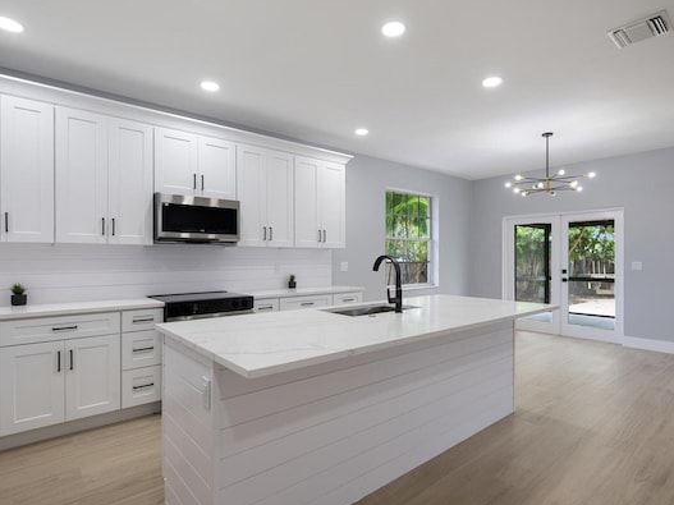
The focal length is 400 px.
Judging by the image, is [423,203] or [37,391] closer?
[37,391]

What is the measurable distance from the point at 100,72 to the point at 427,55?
8.17 feet

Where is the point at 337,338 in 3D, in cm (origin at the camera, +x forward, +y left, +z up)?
(185, 0, -39)

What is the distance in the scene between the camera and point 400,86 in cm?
333

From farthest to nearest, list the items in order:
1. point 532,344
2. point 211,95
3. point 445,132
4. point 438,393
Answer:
point 532,344 > point 445,132 > point 211,95 > point 438,393

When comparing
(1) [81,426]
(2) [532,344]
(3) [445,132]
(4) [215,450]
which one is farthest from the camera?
(2) [532,344]

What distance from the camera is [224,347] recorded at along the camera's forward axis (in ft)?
5.40

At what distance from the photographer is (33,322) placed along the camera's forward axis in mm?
2795

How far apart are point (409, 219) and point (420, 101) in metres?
2.92

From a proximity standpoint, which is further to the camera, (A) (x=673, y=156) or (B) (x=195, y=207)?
(A) (x=673, y=156)

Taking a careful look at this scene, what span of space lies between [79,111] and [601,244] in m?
6.59

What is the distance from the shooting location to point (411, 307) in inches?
113

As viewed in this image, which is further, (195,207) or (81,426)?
(195,207)

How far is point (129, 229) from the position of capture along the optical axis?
3414 millimetres

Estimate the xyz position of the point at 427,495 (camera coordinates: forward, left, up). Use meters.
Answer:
(2.16, -0.49, -1.31)

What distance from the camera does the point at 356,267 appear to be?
5.51 m

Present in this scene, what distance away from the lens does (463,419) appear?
2765 millimetres

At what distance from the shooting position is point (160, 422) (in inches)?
125

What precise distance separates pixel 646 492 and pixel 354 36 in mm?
3179

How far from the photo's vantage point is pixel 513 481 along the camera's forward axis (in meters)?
2.29

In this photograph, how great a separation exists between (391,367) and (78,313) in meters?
2.30

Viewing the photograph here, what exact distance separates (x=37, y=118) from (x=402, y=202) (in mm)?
4618

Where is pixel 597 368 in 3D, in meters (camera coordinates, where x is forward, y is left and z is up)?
(4.48, -2.97, -1.32)
